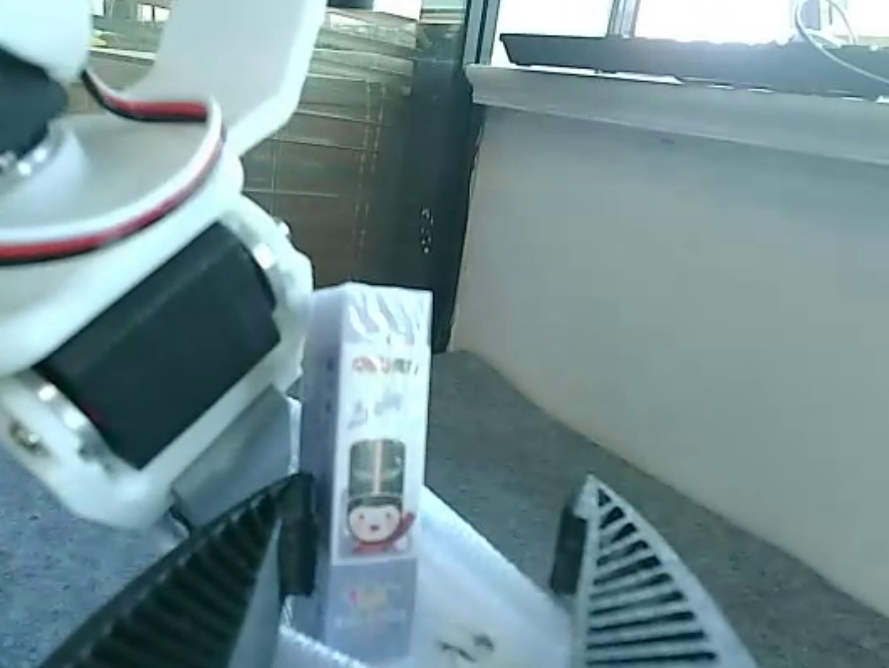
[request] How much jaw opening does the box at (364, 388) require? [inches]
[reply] about 0.8 inches
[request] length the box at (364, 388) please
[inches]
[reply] about 2.5 inches
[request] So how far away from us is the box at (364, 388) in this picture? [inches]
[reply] about 5.1 inches
